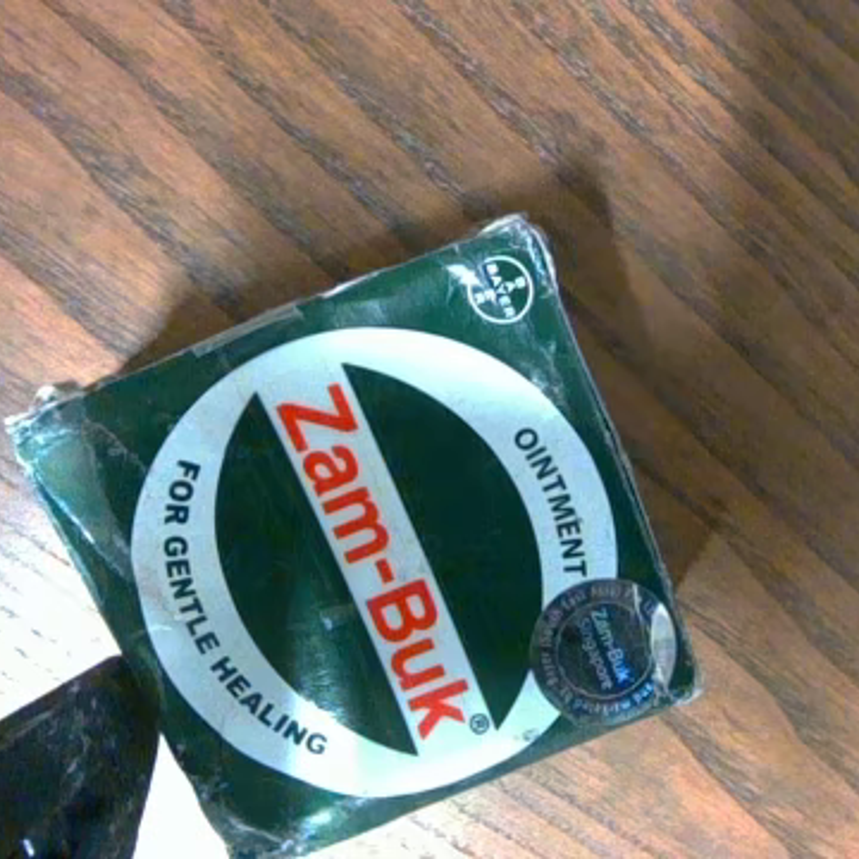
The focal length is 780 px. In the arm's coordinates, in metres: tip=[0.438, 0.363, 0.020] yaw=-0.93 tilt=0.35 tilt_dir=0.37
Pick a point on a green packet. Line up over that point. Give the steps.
Green packet: pixel (340, 497)
Going straight down, the gripper lands at: (530, 710)
Gap right in the picture ≈ -0.022 m
Gap up in the picture ≈ 0.028 m
Picture right, in the arm's axes = (cos(yaw), sin(yaw)) = (cos(-0.93), sin(-0.93)) = (0.598, -0.802)
Picture up, in the arm's axes = (-sin(yaw), cos(yaw)) = (0.802, 0.598)
Move = gap right * picture right + gap up * picture up = -0.022 * (0.598, -0.802) + 0.028 * (0.802, 0.598) = (0.009, 0.034) m
New position = tip + move = (0.438, 0.363) + (0.009, 0.034) = (0.447, 0.397) m
Distance to move = sqrt(0.009^2 + 0.034^2) = 0.035 m
Lined up to begin with (within 0.02 m)? 0.035 >= 0.02, so no
